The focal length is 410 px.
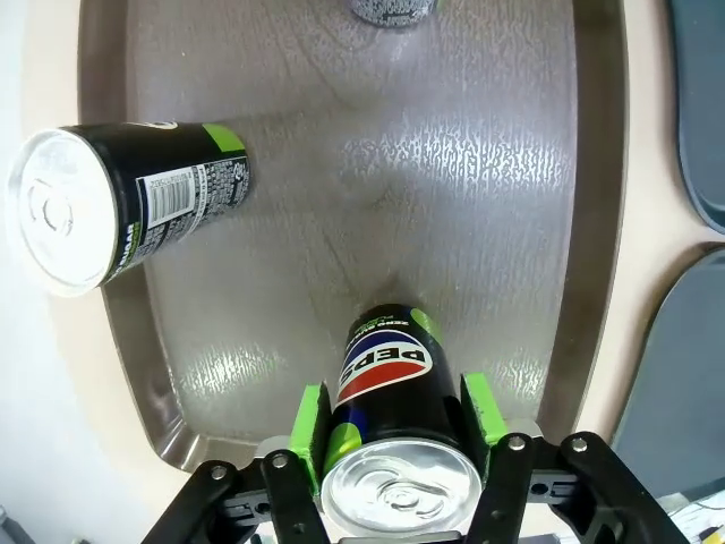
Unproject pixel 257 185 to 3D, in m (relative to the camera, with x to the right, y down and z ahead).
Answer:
(-0.055, -0.049, 0.208)

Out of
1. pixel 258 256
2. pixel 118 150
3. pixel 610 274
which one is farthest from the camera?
pixel 258 256

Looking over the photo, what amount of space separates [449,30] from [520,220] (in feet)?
0.344

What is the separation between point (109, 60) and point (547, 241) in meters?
0.266

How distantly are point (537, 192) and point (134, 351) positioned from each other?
0.257 m

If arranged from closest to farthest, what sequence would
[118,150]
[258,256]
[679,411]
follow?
[118,150], [258,256], [679,411]

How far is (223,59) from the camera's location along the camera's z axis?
185 mm

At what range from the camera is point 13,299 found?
0.256 m

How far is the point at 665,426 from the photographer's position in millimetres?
250

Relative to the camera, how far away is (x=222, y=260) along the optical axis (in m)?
0.224

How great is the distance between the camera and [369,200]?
207 millimetres

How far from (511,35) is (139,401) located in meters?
0.311

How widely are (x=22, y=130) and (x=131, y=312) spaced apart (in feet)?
0.527

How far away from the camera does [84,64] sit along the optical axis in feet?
0.545

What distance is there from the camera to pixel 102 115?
185 mm

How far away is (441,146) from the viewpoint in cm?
19.5

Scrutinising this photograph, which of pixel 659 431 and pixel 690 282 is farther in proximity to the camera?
pixel 659 431

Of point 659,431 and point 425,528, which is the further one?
point 659,431

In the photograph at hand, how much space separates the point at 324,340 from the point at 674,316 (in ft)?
0.757

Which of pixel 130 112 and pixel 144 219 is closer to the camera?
pixel 144 219

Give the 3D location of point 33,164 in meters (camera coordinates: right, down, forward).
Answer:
(-0.099, -0.034, 0.092)

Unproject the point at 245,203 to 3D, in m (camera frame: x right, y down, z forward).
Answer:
(-0.062, -0.040, 0.212)

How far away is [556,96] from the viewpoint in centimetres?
18.0
